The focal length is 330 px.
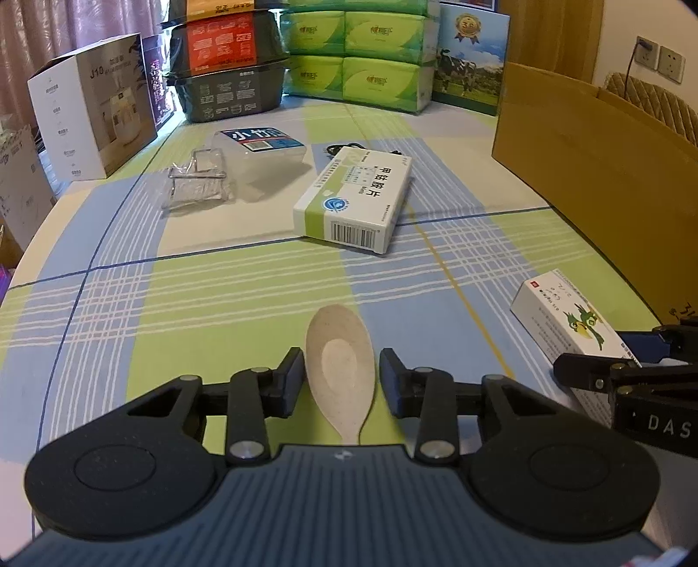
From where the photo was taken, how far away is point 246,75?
0.41m

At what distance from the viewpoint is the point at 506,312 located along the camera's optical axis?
0.20 metres

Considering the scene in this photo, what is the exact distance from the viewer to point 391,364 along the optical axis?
0.12m

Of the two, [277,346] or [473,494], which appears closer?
[473,494]

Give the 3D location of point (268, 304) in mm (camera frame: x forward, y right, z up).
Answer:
(201, -47, -17)

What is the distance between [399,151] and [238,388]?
341 millimetres

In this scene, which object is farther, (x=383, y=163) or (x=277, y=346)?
(x=383, y=163)

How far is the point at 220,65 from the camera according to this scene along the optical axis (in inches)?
15.03

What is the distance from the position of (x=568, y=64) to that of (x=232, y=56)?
0.87 m

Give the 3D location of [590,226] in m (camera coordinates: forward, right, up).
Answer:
(0.243, 0.237, 0.049)

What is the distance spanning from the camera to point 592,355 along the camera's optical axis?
13.4cm

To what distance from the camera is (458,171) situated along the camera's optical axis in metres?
0.33

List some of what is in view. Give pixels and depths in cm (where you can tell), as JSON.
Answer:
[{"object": "green-and-white medicine box", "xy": [356, 199], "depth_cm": 23.9}, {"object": "blue label", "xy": [260, 148], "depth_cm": 25.8}, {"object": "black cable", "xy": [333, 150]}, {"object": "parrot box", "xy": [567, 323], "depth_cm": 15.0}, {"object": "beige spoon", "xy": [340, 371], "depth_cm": 15.2}, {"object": "metal rack", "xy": [196, 183], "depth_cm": 27.1}]

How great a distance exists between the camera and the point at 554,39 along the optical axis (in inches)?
21.26

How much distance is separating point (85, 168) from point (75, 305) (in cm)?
25.5

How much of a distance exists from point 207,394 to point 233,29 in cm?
49.4

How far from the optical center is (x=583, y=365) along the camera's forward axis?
12.9cm

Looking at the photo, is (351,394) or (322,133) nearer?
(351,394)
